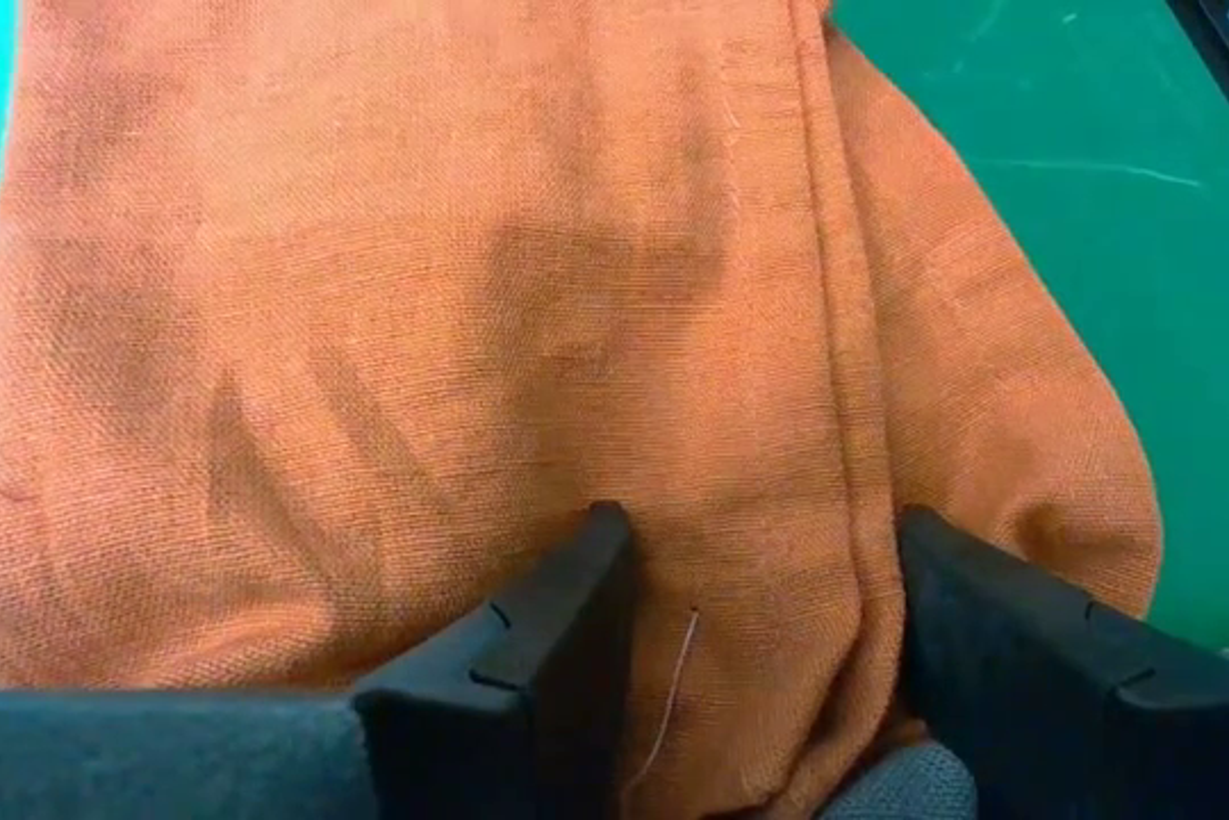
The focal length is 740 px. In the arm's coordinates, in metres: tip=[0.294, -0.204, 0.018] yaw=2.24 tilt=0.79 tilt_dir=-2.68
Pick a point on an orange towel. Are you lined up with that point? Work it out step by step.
Orange towel: pixel (831, 684)
Where the gripper would land if it went straight down: (757, 546)
Gap right in the picture ≈ 0.010 m
Gap up in the picture ≈ -0.019 m
Picture right, in the arm's axes = (cos(yaw), sin(yaw)) = (cos(2.24), sin(2.24)) = (-0.620, 0.784)
Picture up, in the arm's axes = (-sin(yaw), cos(yaw)) = (-0.784, -0.620)
Move = gap right * picture right + gap up * picture up = 0.010 * (-0.620, 0.784) + (-0.019) * (-0.784, -0.620) = (0.009, 0.020) m
New position = tip + move = (0.294, -0.204) + (0.009, 0.020) = (0.303, -0.184) m
Length of the move = sqrt(0.009^2 + 0.020^2) = 0.022 m
Lined up (within 0.02 m)? 0.022 >= 0.02, so no
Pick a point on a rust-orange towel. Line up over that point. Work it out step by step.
Rust-orange towel: pixel (410, 297)
Where the gripper would land if it went straight down: (757, 546)
Gap right in the picture ≈ -0.053 m
Gap up in the picture ≈ 0.030 m
Picture right, in the arm's axes = (cos(yaw), sin(yaw)) = (cos(2.24), sin(2.24)) = (-0.620, 0.784)
Picture up, in the arm's axes = (-sin(yaw), cos(yaw)) = (-0.784, -0.620)
Move = gap right * picture right + gap up * picture up = -0.053 * (-0.620, 0.784) + 0.030 * (-0.784, -0.620) = (0.009, -0.060) m
New position = tip + move = (0.294, -0.204) + (0.009, -0.060) = (0.303, -0.264) m
Length of the move = sqrt(0.009^2 + (-0.060)^2) = 0.061 m
Lined up already (within 0.02 m)? 0.061 >= 0.02, so no
